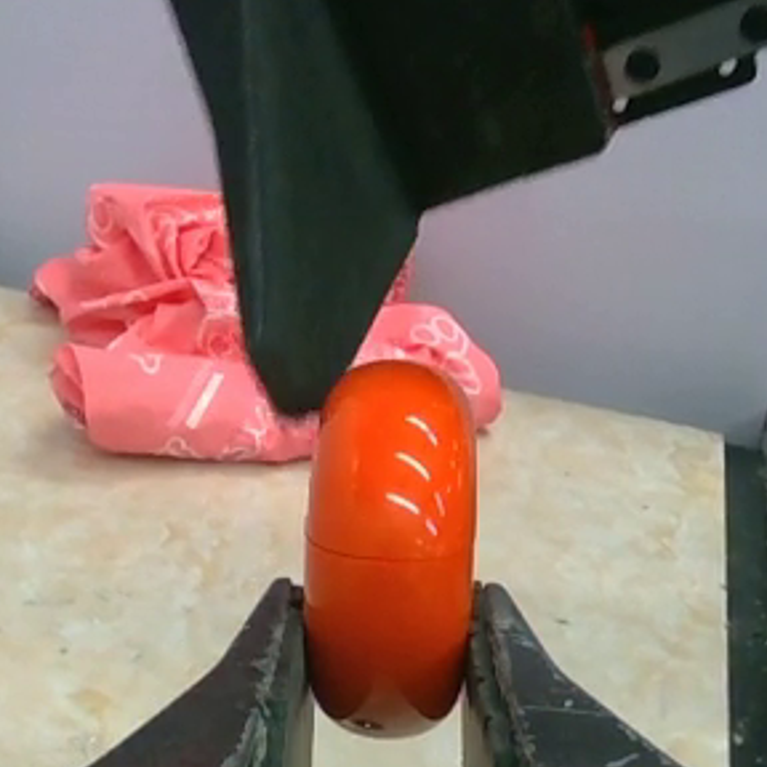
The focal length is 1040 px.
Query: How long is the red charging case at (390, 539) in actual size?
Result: 1.8 inches
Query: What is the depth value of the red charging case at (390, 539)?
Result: 4.5 inches
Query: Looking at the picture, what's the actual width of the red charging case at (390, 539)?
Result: 0.8 inches
